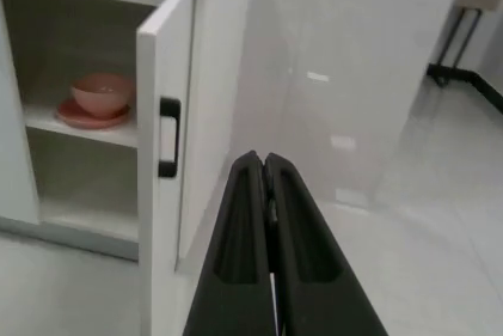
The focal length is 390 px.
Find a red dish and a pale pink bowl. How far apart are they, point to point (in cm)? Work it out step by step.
Red dish: pixel (77, 117), depth ≈ 90.6 cm
Pale pink bowl: pixel (103, 90), depth ≈ 96.9 cm
Difference across the image ≈ 8.8 cm
Depth difference = 96.9 - 90.6 = 6.3 cm
Straight-line distance = √(difference across the image² + depth difference²) = √(8.8² + 6.3²) = 10.8 cm
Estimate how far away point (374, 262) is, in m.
1.227
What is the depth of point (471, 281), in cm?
119.7
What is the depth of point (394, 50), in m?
1.226
